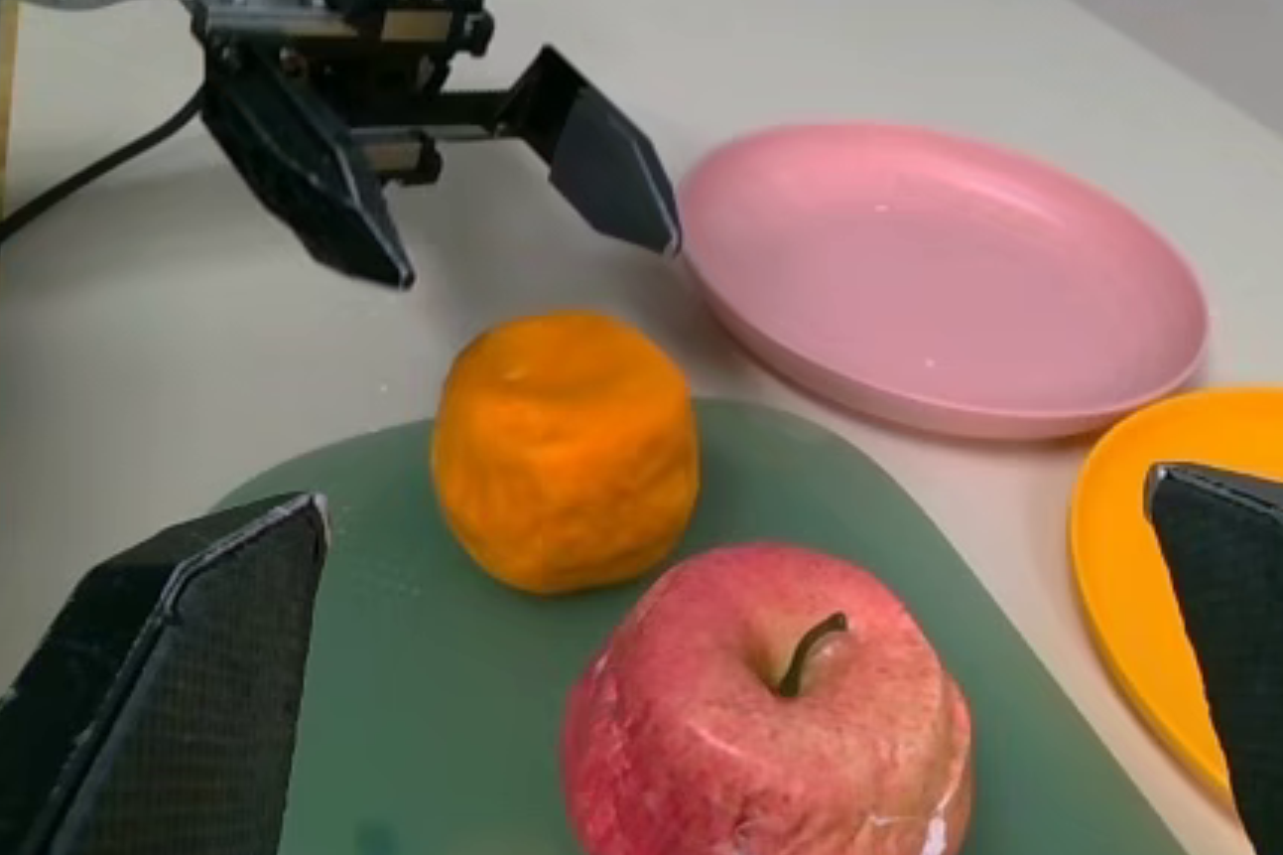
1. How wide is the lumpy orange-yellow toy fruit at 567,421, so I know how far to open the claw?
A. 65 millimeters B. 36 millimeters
A.
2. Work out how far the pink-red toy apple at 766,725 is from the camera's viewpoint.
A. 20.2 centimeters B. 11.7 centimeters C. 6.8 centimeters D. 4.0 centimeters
A.
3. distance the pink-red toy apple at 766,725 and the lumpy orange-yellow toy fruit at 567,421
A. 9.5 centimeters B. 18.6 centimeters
A.
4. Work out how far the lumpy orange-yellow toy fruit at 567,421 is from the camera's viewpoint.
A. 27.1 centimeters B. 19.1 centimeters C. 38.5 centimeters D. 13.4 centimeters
A.
